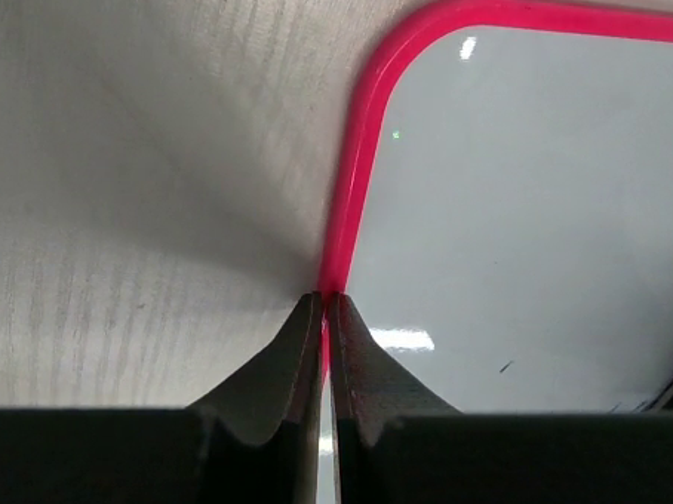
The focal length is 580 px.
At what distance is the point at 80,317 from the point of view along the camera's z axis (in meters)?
0.127

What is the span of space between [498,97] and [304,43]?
0.049 meters

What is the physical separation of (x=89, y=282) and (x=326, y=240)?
0.176 feet

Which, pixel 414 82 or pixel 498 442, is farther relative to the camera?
pixel 414 82

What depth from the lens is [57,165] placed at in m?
0.106

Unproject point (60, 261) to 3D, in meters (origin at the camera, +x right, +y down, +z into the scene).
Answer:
(-0.056, 0.002, 0.118)

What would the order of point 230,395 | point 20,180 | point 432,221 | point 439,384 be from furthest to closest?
point 439,384, point 432,221, point 20,180, point 230,395

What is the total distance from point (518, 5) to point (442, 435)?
0.370ft

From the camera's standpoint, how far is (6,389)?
0.131 m

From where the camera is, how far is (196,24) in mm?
101

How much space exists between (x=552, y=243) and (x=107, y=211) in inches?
4.80

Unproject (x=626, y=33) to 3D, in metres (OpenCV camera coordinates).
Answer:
(0.068, -0.051, 0.135)

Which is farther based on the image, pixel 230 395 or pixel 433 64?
pixel 433 64

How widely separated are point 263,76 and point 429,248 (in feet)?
0.217

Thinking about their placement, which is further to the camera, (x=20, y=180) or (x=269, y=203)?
(x=269, y=203)

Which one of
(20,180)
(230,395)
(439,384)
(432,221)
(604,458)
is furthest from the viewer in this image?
(439,384)

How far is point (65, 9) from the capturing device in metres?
0.092

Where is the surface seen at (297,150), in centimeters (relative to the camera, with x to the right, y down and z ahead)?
(-0.8, -2.2, 12.3)

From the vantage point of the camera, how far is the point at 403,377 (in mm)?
91

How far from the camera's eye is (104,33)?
0.316ft

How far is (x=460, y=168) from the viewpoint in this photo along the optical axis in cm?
14.1

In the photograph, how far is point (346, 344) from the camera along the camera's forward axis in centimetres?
10.5
